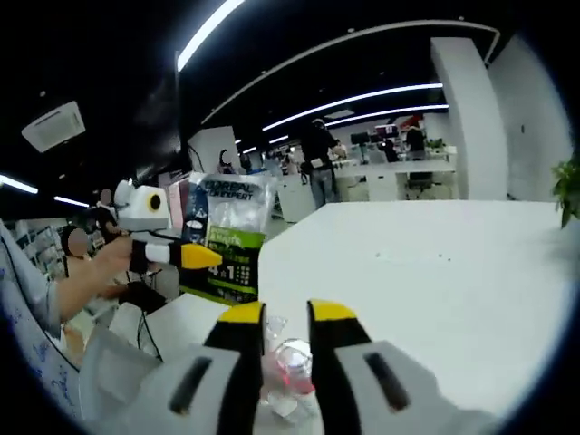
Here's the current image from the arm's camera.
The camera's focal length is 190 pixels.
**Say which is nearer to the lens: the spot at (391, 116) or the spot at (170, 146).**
The spot at (170, 146).

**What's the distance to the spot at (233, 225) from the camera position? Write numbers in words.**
Twenty-one centimetres.

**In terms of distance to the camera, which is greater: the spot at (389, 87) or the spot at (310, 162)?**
The spot at (389, 87).

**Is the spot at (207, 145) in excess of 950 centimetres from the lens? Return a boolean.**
False

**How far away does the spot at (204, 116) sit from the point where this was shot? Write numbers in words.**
Three hundred sixty-two centimetres.

